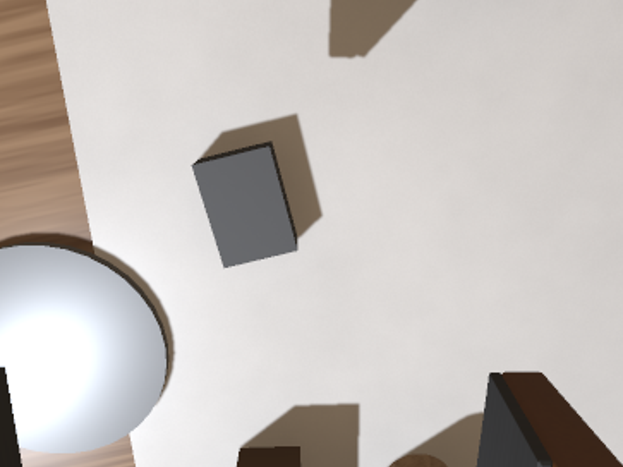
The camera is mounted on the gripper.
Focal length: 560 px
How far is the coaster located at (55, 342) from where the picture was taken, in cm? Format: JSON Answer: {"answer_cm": 21.0}
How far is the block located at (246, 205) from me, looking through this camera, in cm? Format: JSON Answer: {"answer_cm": 18.5}
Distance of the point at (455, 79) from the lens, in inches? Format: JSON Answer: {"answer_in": 7.4}
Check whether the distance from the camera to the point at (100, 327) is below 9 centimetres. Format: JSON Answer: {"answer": false}
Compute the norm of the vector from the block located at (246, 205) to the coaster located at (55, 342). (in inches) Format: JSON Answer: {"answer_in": 3.6}
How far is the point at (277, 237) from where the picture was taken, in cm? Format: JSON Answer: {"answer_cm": 18.9}
